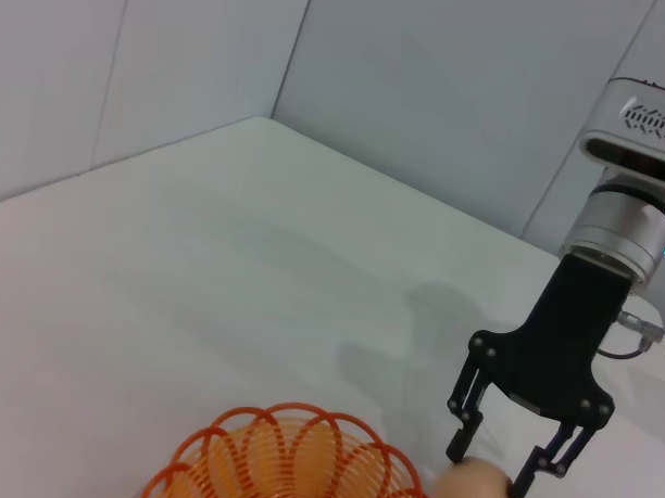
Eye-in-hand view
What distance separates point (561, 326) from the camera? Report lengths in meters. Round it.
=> 0.40m
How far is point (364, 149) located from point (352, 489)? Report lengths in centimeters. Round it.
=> 60cm
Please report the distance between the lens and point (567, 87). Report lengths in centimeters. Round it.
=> 80cm
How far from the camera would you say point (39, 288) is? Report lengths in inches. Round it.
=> 18in
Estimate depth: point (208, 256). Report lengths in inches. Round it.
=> 22in
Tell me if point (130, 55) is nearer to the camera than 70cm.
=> yes
